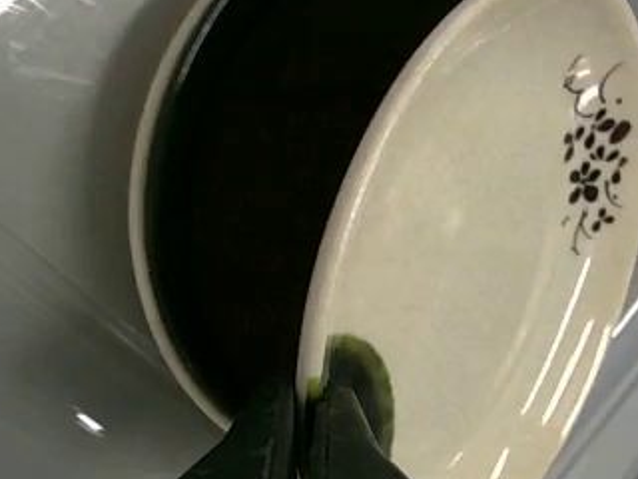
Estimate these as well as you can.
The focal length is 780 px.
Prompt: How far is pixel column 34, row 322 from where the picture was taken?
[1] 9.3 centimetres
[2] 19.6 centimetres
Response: [2] 19.6 centimetres

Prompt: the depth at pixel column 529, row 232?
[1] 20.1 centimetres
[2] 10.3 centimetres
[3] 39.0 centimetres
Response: [1] 20.1 centimetres

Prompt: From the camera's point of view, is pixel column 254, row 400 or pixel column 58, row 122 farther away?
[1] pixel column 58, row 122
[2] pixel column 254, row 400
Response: [1] pixel column 58, row 122

